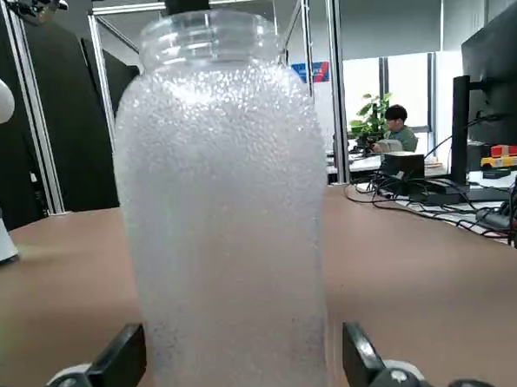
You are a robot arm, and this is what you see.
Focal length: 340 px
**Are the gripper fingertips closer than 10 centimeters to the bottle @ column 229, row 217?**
Yep

